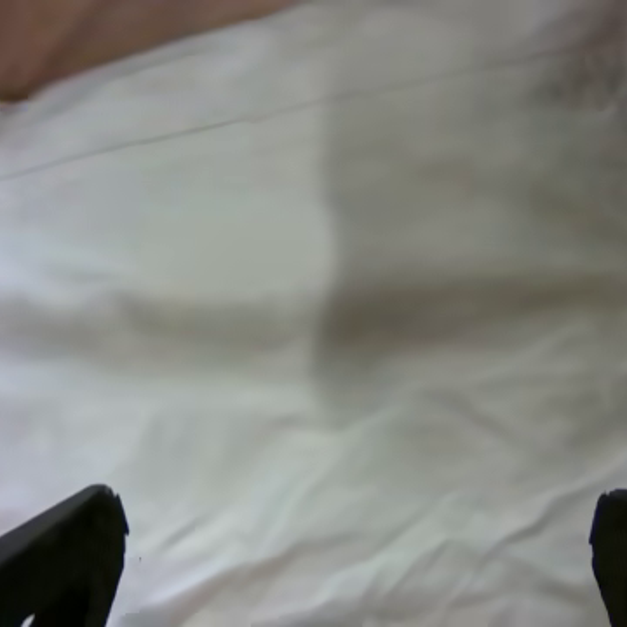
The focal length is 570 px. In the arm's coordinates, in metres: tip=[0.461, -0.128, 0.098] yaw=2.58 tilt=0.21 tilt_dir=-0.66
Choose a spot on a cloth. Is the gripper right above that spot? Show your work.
Cloth: at (364, 281)
Where the gripper would land: (423, 300)
Gap right in the image: about -0.019 m
Gap up in the image: about 0.004 m
Image right, in the arm's axes = (cos(yaw), sin(yaw)) = (cos(2.58), sin(2.58)) = (-0.846, 0.533)
Image up, in the arm's axes = (-sin(yaw), cos(yaw)) = (-0.533, -0.846)
Move = gap right * image right + gap up * image up = -0.019 * (-0.846, 0.533) + 0.004 * (-0.533, -0.846) = (0.014, -0.014) m
Target = tip + move = (0.461, -0.128) + (0.014, -0.014) = (0.475, -0.142) m
Length of the move = sqrt(0.014^2 + (-0.014)^2) = 0.01980 m
Lined up (within 0.02 m)? 0.01980 < 0.02, so yes
